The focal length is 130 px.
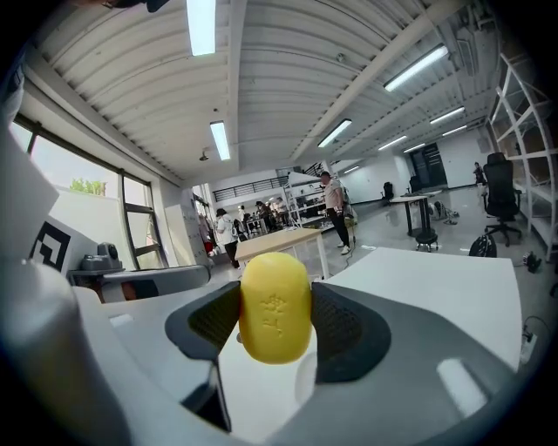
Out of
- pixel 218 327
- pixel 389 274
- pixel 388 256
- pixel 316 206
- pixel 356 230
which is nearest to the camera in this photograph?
pixel 218 327

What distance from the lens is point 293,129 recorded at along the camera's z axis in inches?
97.68

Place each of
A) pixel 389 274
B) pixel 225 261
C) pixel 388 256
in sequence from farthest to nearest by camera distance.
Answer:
pixel 225 261 > pixel 388 256 > pixel 389 274

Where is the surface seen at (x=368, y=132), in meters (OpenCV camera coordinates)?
(2.462, -2.393, 2.779)

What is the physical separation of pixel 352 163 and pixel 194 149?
185.72 inches

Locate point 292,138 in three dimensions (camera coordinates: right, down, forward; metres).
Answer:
(0.327, -1.932, 2.782)

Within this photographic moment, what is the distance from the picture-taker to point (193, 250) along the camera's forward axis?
2422 millimetres

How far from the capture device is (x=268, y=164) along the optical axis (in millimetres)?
3810

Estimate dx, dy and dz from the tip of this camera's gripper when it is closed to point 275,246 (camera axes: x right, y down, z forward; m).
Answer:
(-0.028, 0.214, 1.165)

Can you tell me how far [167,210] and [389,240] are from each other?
4.214 metres

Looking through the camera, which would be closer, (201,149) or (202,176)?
(201,149)

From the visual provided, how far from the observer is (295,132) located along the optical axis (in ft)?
8.600

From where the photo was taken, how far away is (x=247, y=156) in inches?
124.14

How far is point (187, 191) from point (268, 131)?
3.219 meters

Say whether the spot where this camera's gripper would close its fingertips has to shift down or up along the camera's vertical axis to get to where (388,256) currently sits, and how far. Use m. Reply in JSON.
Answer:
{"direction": "down", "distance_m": 0.114}

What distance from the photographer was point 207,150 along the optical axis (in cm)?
231.8

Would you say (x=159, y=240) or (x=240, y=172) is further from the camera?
(x=240, y=172)

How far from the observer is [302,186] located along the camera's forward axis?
383.7 cm

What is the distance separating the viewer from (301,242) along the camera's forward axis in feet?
4.361

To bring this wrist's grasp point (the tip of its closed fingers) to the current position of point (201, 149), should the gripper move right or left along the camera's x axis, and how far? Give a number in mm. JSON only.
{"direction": "left", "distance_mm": 1530}

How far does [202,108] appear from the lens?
1.293 m

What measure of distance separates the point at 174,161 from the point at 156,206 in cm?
100.5

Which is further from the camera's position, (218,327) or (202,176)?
(202,176)

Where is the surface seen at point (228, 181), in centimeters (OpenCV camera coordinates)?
(-171.3, -132.2, 425.5)

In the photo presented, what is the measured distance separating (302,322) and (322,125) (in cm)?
313.3

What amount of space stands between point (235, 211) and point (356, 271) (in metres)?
4.351

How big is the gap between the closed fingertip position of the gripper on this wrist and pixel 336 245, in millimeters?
2746
